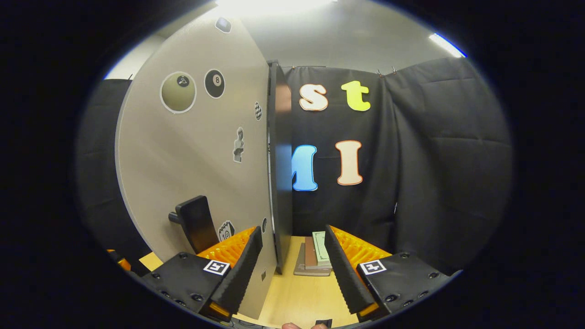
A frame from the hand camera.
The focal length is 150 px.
- the spot at pixel (346, 140) or the spot at pixel (275, 146) in front: The spot at pixel (275, 146).
- distance camera to the spot at pixel (385, 161): 78.3 cm.
- the spot at pixel (406, 115) distance to camera: 62.6 cm.
- camera depth of the spot at pixel (228, 189): 20.2 cm.
- the spot at pixel (287, 226) vs the spot at pixel (367, 232) farther: The spot at pixel (367, 232).
